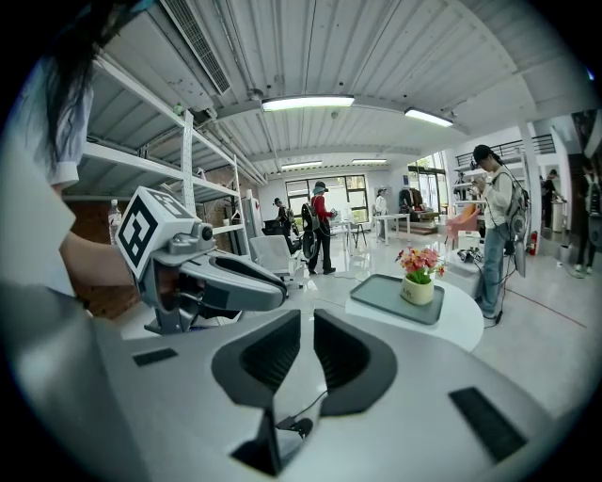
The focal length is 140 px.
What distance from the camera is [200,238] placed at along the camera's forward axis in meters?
0.15

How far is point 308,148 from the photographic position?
138.45 inches

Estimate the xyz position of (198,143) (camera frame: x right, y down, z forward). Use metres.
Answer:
(-1.011, -0.907, 1.014)

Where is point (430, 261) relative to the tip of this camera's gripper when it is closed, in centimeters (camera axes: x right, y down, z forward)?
(40.7, 1.8, 26.1)

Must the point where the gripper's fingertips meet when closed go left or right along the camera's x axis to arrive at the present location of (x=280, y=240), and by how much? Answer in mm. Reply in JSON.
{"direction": "left", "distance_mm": 281}

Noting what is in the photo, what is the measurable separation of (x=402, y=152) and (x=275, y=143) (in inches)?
150.46

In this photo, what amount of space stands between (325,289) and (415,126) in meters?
4.08

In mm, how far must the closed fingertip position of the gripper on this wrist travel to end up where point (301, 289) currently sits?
2000

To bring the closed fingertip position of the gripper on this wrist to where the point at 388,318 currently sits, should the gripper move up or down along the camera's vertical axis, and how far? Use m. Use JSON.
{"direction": "down", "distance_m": 0.204}

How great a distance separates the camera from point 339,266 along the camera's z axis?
260.8 cm

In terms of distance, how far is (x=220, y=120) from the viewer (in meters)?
1.61

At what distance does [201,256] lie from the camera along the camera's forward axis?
0.14 meters

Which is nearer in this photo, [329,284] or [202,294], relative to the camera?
[202,294]

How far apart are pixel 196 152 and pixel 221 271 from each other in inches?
69.86

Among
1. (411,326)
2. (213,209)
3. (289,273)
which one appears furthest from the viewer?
(213,209)

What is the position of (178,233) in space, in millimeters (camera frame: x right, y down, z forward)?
(-140, -6, 126)

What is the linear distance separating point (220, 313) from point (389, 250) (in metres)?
3.49

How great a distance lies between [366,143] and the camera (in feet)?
11.34

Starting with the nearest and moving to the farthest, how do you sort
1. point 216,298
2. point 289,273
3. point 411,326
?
point 216,298, point 411,326, point 289,273

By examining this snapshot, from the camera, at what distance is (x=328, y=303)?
1.58m

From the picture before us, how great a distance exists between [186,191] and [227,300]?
1098mm

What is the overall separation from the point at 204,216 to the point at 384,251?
351.7 centimetres

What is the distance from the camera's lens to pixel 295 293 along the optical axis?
1901mm

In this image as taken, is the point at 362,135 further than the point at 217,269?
Yes

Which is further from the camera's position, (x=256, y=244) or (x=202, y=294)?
(x=256, y=244)

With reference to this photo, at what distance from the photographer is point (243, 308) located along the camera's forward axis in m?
0.12

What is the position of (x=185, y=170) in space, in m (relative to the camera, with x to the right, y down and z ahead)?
(-0.853, -0.486, 0.781)
